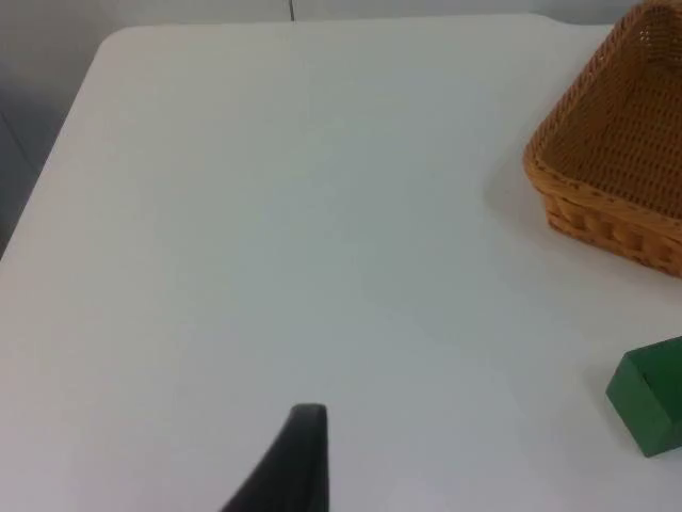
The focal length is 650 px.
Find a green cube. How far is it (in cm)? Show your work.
Position in the image: (650, 394)
Opposite edges: (643, 347), (643, 454)
Span in pixels = 454 - 347 = 107 px
Actual span ~ 6.8 cm
Distance from the camera = focal length * actual span / span in pixels = 650 * 6.8 / 107 = 41.3 cm
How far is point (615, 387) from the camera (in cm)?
41.6
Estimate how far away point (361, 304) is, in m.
0.485
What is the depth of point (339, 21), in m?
0.735
